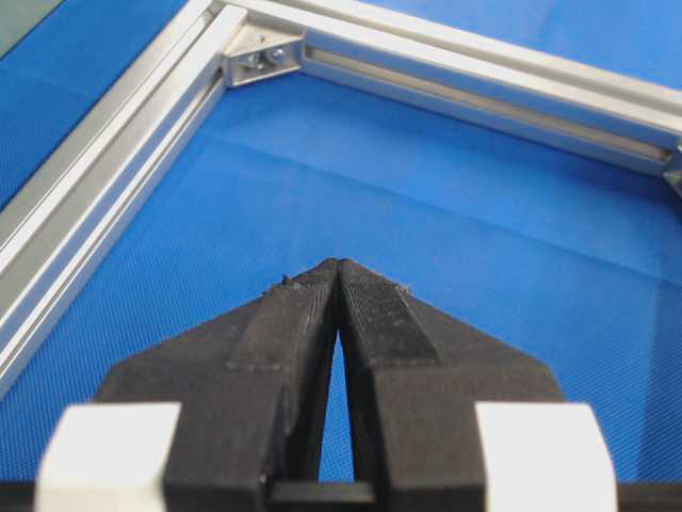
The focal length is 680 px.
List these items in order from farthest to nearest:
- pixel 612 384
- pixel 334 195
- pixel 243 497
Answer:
1. pixel 334 195
2. pixel 612 384
3. pixel 243 497

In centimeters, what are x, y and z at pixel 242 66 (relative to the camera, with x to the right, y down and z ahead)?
(-4.2, -9.0, 33.1)

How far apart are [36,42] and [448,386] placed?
0.34 meters

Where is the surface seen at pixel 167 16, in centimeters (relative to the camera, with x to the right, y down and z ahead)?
(-8.7, -12.7, 36.5)

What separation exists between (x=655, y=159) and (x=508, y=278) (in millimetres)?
93

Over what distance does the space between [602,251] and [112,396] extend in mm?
251

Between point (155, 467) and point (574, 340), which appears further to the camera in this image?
point (574, 340)

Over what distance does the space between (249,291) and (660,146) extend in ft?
0.62

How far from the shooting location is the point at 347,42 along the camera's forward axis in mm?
318

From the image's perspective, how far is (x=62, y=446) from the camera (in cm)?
6.8

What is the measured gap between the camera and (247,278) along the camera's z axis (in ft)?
0.88

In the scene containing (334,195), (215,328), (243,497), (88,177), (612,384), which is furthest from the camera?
(334,195)

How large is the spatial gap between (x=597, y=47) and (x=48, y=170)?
28.8cm

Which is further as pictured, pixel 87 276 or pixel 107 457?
pixel 87 276

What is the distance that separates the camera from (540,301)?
0.27 metres

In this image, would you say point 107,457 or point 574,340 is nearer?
point 107,457

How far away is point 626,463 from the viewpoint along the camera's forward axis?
0.750 feet

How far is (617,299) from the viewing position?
0.884 feet

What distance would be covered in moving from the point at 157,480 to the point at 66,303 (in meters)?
0.21

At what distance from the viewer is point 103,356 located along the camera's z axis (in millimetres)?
244

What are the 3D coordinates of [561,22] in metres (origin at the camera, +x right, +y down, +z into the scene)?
(0.131, -0.129, 0.381)

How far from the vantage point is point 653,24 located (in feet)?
1.26

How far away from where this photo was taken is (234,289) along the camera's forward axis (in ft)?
0.87
